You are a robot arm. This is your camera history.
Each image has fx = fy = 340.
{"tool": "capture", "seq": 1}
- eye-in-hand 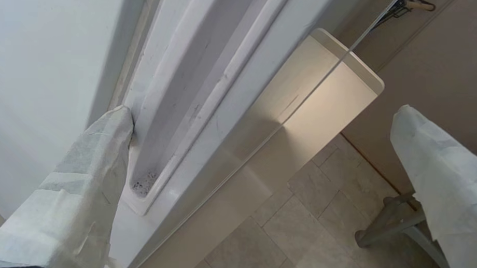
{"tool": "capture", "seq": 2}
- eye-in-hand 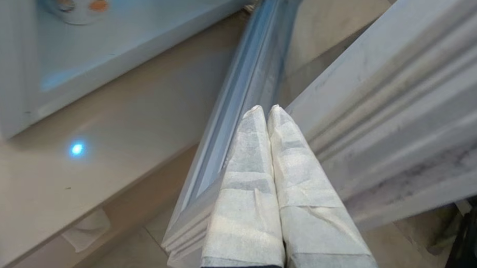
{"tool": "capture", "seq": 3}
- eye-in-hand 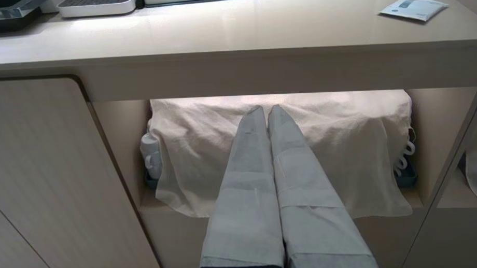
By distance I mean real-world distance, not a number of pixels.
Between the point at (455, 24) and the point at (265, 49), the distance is 0.37 meters.
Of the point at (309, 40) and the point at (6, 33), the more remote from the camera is the point at (6, 33).
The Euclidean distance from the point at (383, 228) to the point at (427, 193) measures 0.17 meters.
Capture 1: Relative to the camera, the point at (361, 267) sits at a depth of 1.52 meters.
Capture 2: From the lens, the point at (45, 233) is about 0.26 meters away.
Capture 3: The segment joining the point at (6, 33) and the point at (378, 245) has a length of 1.17 meters.
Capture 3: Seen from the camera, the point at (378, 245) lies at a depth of 1.03 meters.
